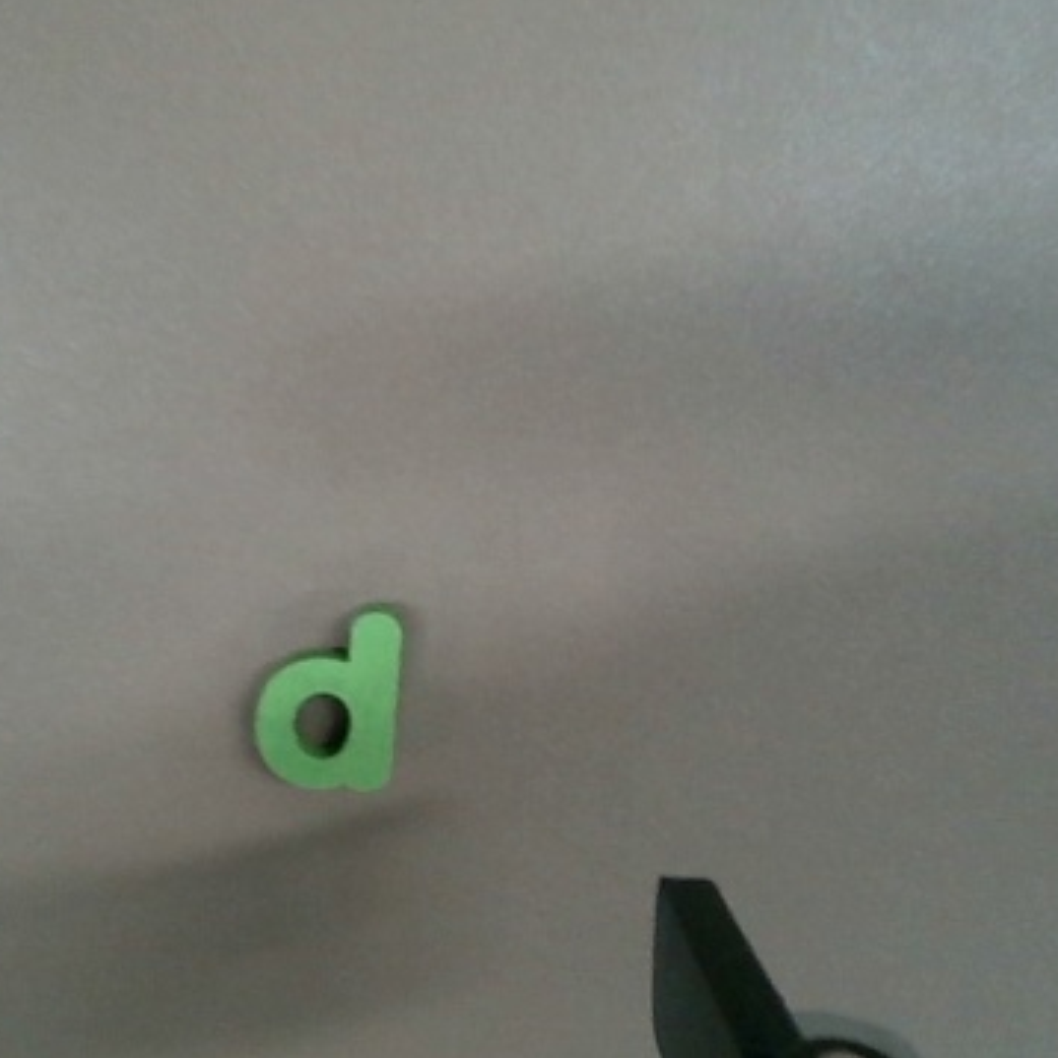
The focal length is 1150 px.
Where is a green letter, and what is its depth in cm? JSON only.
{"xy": [364, 675], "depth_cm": 20.2}
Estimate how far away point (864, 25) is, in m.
0.200
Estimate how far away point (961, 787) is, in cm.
21.7
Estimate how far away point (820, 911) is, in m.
0.219
